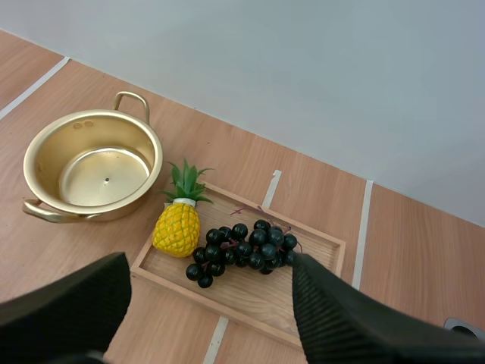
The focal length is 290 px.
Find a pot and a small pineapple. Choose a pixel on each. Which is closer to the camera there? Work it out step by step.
Pot: at (93, 162), depth ≈ 44.9 cm
Small pineapple: at (177, 227), depth ≈ 35.7 cm
Compare the depths: 35.7 < 44.9
Closer: small pineapple
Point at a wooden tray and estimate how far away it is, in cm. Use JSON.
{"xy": [253, 299], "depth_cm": 38.6}
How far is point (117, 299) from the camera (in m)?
0.106
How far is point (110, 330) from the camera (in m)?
0.100
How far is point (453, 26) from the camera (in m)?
0.307
